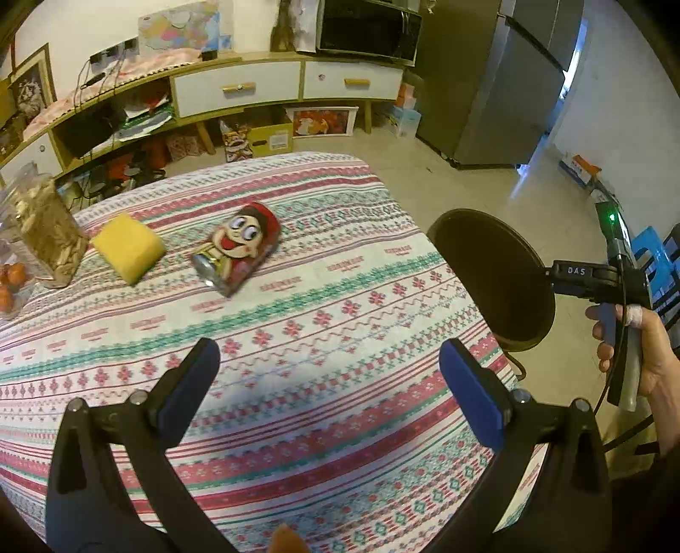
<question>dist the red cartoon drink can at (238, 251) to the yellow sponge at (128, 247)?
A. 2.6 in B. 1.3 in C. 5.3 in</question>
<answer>C</answer>
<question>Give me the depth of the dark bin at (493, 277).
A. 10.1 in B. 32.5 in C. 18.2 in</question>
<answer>C</answer>
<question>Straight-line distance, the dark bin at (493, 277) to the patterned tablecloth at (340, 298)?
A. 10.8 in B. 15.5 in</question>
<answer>B</answer>
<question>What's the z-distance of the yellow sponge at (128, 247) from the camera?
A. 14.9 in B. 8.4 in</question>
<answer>B</answer>
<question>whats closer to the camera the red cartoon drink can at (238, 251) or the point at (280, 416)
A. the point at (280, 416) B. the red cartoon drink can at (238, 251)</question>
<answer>A</answer>
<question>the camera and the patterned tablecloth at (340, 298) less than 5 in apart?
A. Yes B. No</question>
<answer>B</answer>
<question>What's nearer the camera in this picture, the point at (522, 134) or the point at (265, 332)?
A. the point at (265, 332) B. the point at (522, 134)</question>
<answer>A</answer>
